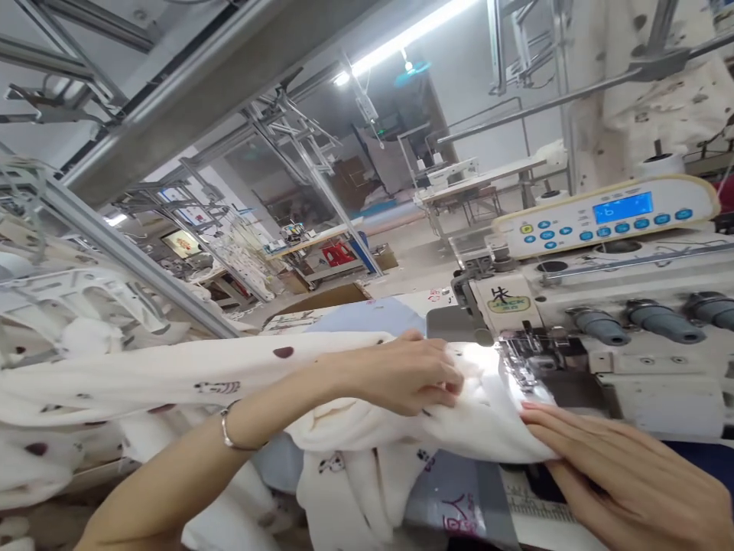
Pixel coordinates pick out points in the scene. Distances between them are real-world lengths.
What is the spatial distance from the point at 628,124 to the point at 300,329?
120.2 centimetres

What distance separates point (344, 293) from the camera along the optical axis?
1.26 meters

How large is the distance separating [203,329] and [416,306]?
639 mm

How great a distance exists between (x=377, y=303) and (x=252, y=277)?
2731 mm

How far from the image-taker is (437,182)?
87.46 inches

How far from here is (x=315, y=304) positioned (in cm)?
121.1

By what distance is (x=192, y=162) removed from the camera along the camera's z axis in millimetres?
2174

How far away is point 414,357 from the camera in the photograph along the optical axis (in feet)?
0.69

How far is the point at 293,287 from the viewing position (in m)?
2.85

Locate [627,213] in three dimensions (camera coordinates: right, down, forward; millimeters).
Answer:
(237, -76, 240)

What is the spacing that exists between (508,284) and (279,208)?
27.736 feet

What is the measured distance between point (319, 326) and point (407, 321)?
25.9 centimetres

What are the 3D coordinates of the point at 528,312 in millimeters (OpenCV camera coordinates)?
(144, 45, 229)

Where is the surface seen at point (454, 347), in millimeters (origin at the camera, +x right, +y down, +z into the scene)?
(100, 110, 287)

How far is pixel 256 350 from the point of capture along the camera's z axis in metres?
0.34

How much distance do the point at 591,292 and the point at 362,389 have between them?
21.9 centimetres

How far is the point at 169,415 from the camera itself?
12.18 inches

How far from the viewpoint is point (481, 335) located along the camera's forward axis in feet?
0.80
